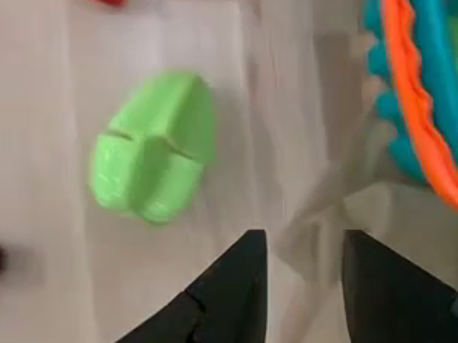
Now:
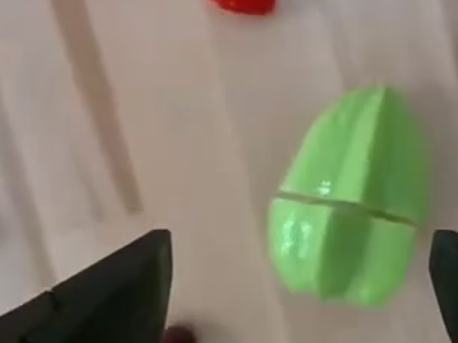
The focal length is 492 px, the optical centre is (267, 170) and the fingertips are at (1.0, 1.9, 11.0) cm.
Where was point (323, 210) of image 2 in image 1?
[136, 142]
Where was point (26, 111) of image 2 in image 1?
out of view
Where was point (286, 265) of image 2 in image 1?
[101, 185]
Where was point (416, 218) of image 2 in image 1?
[203, 161]
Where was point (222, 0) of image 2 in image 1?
out of view
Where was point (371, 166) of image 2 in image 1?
[178, 113]
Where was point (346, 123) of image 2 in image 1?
[165, 87]
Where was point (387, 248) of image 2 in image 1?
[180, 177]
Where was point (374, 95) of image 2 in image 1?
[187, 75]
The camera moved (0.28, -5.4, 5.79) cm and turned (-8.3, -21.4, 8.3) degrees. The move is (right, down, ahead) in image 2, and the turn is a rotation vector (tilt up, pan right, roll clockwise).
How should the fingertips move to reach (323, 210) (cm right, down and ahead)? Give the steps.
Same point in image 1: (136, 142)
Lens distortion: small
With the camera's turn undone = (136, 142) rotated by (8.3, 21.4, -8.3) degrees = (314, 77)
Parallax in y = 77 − 210 = -133 px
Pixels from centre = 77 − 170 = -93 px
Depth = (focal length × move down − pixels from centre × move ahead) / parallax = (492 × (-5.4) − (-93) × 5.79) / (-133) = (-2656.8 − (-538.47)) / (-133) = -2118.33 / (-133) = 15.9 cm
Right of the camera = (x − centre x) × depth / focal length = (323 − 267) × 15.9 / 492 = 1.8 cm
Down from the camera = (y − centre y) × depth / focal length = (210 − 170) × 15.9 / 492 = 1.3 cm
Offset = (right, down, depth) − fingertips = (1.8, 1.3, 15.9) − (1.0, 1.9, 11.0) = (0.8, -0.6, 4.9) cm
If I closed now, would that point be between the fingertips? no
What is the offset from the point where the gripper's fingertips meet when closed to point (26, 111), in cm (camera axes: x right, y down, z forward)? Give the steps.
Same point in image 1: out of view, so can't triangulate
Depth ≈ 19.9 cm
Right of the camera ≈ -9.9 cm
Down from the camera ≈ -2.4 cm
Offset = (right, down, depth) − fingertips = (-9.9, -2.4, 19.9) − (1.0, 1.9, 11.0) = (-10.9, -4.3, 8.9) cm
If I closed now, would that point be between the fingertips? no
